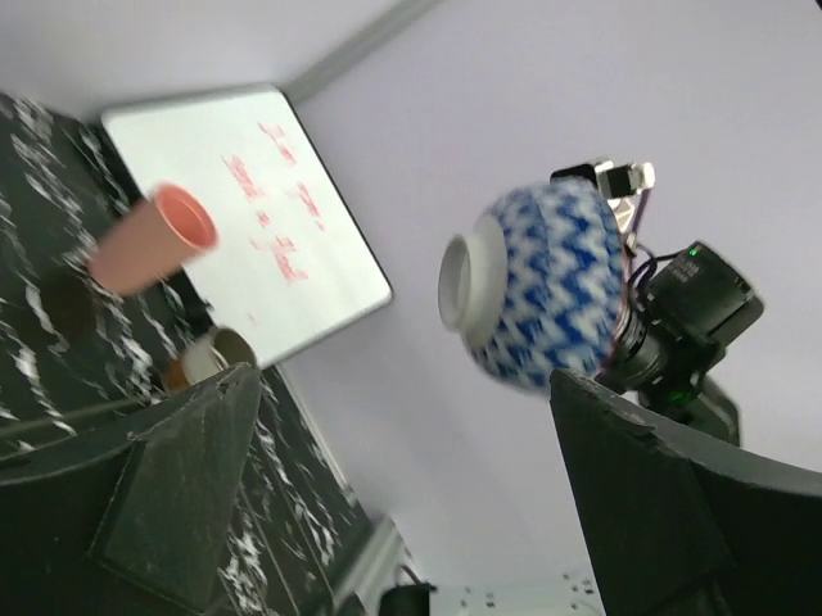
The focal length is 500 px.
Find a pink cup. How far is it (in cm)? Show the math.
Position in the image: (167, 230)
Edge pixels: (92, 277), (202, 207)
Apparent size = sqrt((202 - 92)**2 + (277 - 207)**2) = 130 px
True size ~ 14.6 cm
Depth = focal length * true size / apparent size = 500 * 14.6 / 130 = 56.2 cm
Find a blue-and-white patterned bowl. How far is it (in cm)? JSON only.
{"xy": [529, 282], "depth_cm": 22.4}
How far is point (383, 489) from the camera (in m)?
0.899
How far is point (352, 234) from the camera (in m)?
0.845
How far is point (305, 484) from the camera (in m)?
0.724
